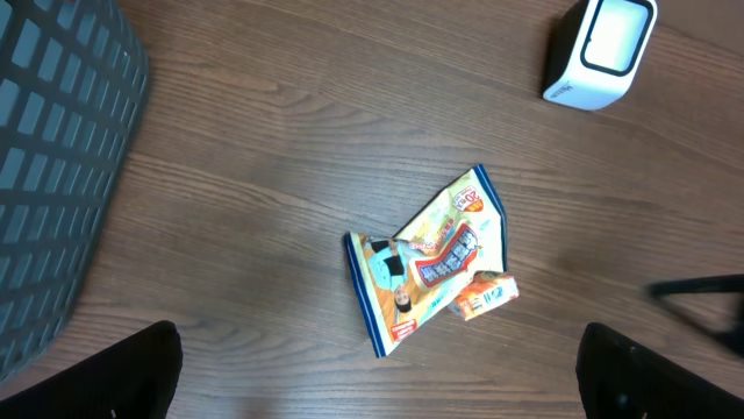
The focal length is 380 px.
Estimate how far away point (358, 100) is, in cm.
46.3
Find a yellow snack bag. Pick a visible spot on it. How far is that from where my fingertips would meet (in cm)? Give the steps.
Where the fingertips would meet: at (370, 344), depth ~ 9.5 cm
Yellow snack bag: at (414, 268), depth ~ 42.0 cm
Forward = object depth - fingertip depth = 42.0 - 9.5 = 32.5 cm
Right of the fingertips ~ 4.6 cm
Down from the fingertips ~ 3.0 cm
Distance = sqrt(forward**2 + right**2 + down**2) = sqrt(32.5**2 + 4.6**2 + 3.0**2) = 33.0 cm
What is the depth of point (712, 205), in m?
0.55
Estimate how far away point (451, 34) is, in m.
0.49
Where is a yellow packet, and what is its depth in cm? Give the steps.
Pixel: (492, 290)
Edges: (449, 307), (513, 278)
Size in the image = sqrt((513 - 449)**2 + (307 - 278)**2) = 70 px
True size ~ 8.0 cm
Depth = focal length * true size / size in the image = 380 * 8.0 / 70 = 43.4 cm
